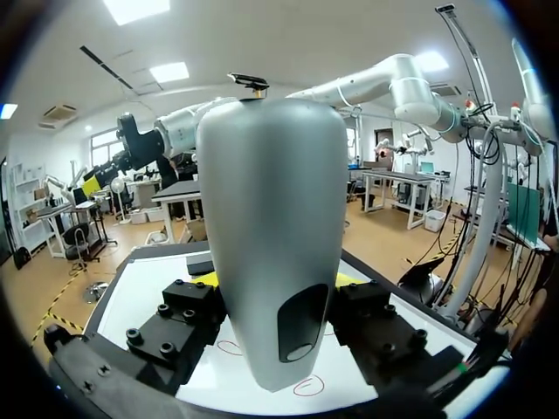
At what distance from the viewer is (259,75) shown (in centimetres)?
289.4

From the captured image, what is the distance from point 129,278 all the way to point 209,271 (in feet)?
0.763

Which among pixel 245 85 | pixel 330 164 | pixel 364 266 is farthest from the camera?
pixel 245 85

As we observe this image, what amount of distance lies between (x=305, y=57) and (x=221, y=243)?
324.0 centimetres

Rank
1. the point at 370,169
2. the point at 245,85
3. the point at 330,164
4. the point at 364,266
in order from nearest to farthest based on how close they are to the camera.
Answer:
the point at 330,164 → the point at 364,266 → the point at 245,85 → the point at 370,169

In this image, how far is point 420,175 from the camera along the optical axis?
259.0 cm

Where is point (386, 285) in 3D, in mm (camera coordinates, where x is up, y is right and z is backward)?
(-179, 234, -323)

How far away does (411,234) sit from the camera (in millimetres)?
2095

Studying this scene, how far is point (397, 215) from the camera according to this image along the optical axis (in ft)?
9.540

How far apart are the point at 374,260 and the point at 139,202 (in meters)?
4.789

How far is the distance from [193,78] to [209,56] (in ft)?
2.708

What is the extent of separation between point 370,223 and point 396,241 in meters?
0.654

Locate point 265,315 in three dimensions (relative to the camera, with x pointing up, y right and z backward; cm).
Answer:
(-4.8, -0.6, -6.8)

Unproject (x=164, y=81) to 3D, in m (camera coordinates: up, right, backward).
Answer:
(2.152, -2.009, -2.243)

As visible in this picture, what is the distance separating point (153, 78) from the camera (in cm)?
201.3

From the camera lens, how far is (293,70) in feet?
8.968

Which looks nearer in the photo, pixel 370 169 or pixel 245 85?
pixel 245 85

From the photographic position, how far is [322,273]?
0.069 meters

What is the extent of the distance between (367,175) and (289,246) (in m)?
3.431

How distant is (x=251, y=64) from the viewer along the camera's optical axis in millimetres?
2405

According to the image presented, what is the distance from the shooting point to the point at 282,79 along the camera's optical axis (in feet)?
10.339

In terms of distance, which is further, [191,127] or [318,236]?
[191,127]
